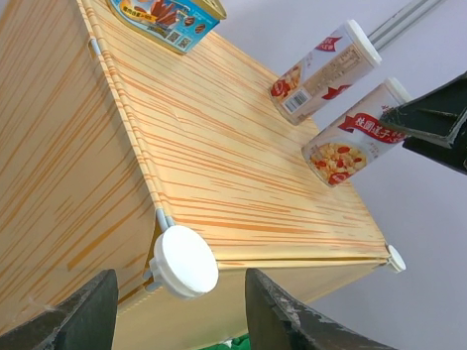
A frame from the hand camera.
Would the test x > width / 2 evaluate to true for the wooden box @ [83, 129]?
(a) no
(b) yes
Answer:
a
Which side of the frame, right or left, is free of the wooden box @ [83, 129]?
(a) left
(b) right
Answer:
b
